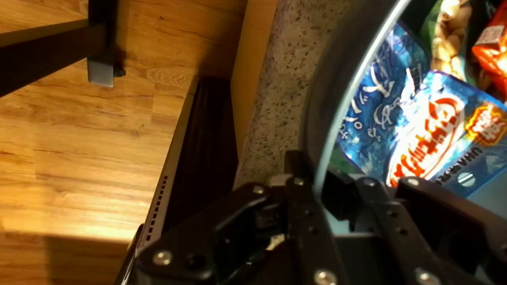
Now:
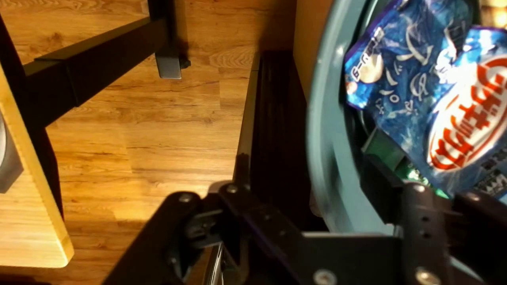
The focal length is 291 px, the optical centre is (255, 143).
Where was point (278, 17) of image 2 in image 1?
[221, 47]
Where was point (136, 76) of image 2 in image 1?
[60, 75]
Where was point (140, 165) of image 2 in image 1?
[47, 170]
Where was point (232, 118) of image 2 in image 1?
[162, 134]
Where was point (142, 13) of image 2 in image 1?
[80, 13]
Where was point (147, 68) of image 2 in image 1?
[76, 69]
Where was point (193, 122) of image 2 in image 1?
[118, 133]
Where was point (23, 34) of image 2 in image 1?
out of view
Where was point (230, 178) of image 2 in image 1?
[152, 195]
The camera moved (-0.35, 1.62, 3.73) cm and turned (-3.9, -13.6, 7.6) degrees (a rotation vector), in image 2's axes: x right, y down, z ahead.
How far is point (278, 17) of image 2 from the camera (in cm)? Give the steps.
In image 1: (221, 47)
Lens distortion: small
Without the rotation = (221, 47) rotated by (3.9, 13.6, -7.6) degrees = (276, 26)
Parallax in y = 26 - 17 = 9 px, too small to triangulate
Depth by eye ≈ 103.7 cm
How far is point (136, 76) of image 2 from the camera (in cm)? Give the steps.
In image 1: (60, 75)
Lens distortion: small
Without the rotation = (60, 75) rotated by (3.9, 13.6, -7.6) degrees = (138, 83)
Parallax in y = 83 - 76 = 7 px, too small to triangulate
Depth by eye ≈ 115.6 cm
